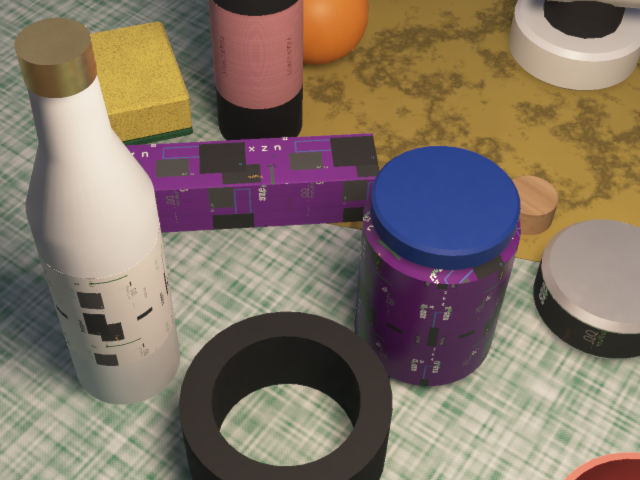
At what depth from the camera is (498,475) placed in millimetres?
523

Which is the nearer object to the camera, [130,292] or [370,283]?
[130,292]

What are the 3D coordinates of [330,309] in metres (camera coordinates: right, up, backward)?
(0.006, -0.042, -0.591)

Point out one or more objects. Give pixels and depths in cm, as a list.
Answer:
- box (260, 181): 60.2 cm
- sponge (142, 84): 66.7 cm

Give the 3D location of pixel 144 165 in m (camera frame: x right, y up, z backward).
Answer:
(-0.110, 0.047, -0.609)

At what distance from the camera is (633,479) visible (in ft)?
1.40

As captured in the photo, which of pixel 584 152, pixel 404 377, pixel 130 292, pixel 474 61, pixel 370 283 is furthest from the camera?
pixel 474 61

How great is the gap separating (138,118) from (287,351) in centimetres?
21.9

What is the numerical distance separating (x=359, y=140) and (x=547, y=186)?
126 mm

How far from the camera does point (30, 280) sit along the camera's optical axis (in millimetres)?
601

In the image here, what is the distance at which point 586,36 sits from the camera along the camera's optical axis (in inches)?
27.83

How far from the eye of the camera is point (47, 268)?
0.47 m

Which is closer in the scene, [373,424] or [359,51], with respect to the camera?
[373,424]

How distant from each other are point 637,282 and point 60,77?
349mm

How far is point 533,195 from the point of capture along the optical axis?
0.63 m

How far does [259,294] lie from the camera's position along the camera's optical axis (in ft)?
1.96

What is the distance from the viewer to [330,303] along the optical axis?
0.59 metres

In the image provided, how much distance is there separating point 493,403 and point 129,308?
213mm
